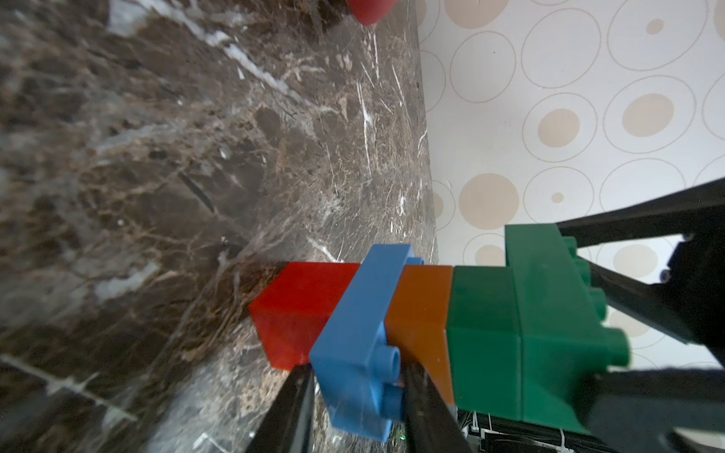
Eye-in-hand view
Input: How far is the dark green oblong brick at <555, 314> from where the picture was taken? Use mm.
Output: 83 mm.
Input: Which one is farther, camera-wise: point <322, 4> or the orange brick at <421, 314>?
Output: Point <322, 4>.
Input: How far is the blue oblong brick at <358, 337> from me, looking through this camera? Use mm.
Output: 89 mm.
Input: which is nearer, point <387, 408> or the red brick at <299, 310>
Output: Point <387, 408>.
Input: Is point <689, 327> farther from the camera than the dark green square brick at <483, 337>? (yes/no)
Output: Yes.
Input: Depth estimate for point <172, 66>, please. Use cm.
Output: 8.9 cm.
